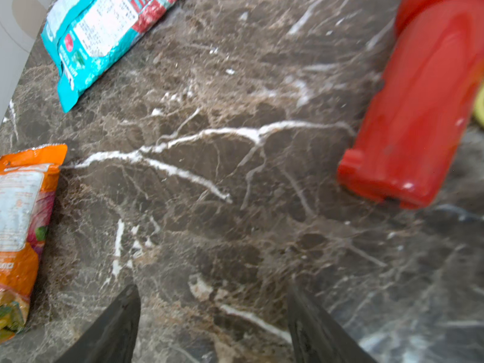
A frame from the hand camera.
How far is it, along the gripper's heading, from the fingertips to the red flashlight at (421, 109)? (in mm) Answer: Approx. 28mm.
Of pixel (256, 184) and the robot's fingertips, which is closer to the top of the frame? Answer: Pixel (256, 184).
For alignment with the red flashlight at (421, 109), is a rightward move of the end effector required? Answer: Yes
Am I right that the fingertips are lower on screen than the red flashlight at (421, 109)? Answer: Yes.
